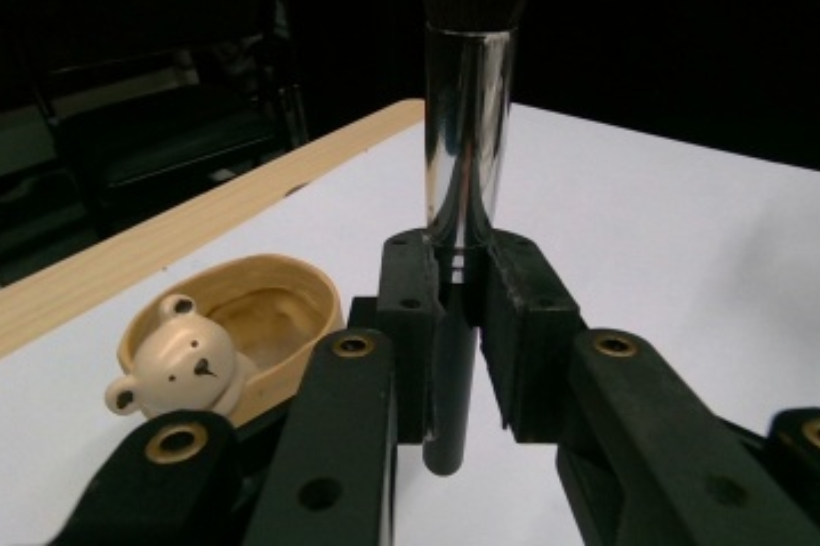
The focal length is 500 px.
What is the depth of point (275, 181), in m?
0.464
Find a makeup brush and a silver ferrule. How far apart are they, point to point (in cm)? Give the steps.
Makeup brush: pixel (471, 23), depth ≈ 7.4 cm
Silver ferrule: pixel (467, 58), depth ≈ 7.5 cm
Difference across the image ≈ 0.5 cm
Depth difference = 7.5 - 7.4 = 0.1 cm
Distance = √(difference across the image² + depth difference²) = √(0.5² + 0.1²) = 0.5 cm
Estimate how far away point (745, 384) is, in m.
0.247
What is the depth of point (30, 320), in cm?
31.9
